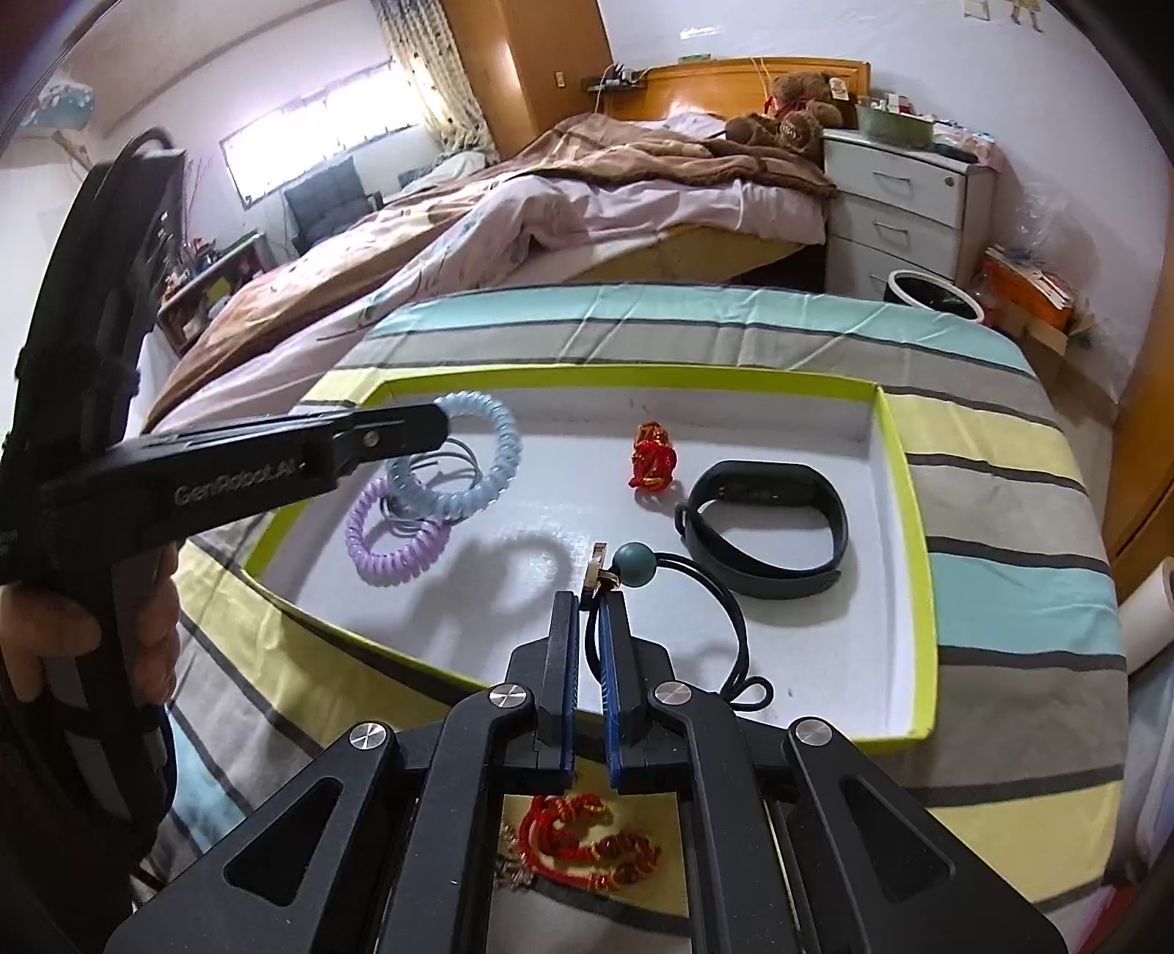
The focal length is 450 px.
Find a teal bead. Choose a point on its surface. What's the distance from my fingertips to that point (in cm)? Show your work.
Where the fingertips would meet: at (587, 617), depth ≈ 12.9 cm
Teal bead: at (633, 566), depth ≈ 12.7 cm
Ahead = object depth − fingertip depth = 12.7 − 12.9 = -0.2 cm
Right of the fingertips ≈ 1.3 cm
Down from the fingertips ≈ -1.6 cm
Distance = √(ahead² + right² + down²) = √((-0.2)² + 1.3² + (-1.6)²) = 2.1 cm
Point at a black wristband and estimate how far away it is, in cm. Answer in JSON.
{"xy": [762, 527], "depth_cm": 17.1}
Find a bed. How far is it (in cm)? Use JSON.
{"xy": [552, 211], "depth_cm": 69.6}
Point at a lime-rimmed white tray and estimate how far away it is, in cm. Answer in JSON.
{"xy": [922, 585], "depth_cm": 10.9}
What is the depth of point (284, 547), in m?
0.20
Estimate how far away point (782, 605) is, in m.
0.15
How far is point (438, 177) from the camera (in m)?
2.00
